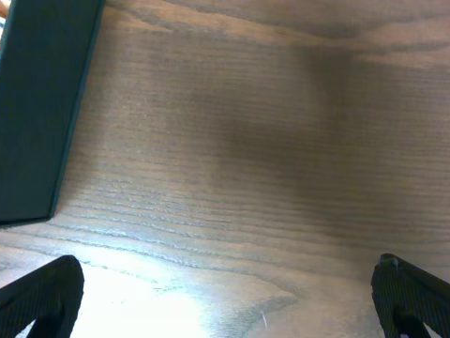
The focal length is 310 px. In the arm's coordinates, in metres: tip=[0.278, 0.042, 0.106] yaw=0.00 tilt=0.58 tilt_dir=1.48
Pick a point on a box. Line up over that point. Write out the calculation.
Box: at (31, 103)
Where the gripper would land: (213, 242)
Offset right in the image ≈ -0.105 m
Offset up in the image ≈ 0.080 m
Image right, in the arm's axes = (cos(yaw), sin(yaw)) = (cos(0.00), sin(0.00)) = (1.000, 0.000)
Image up, in the arm's axes = (-sin(yaw), cos(yaw)) = (0.000, 1.000)
Move = offset right × image right + offset up × image up = -0.105 × (1.000, 0.000) + 0.080 × (0.000, 1.000) = (-0.105, 0.080) m
New position = tip + move = (0.278, 0.042) + (-0.105, 0.080) = (0.173, 0.122) m
Length of the move = √((-0.105)² + 0.080²) = 0.132 m
Lined up already (within 0.02 m)? 0.132 ≥ 0.02, so no
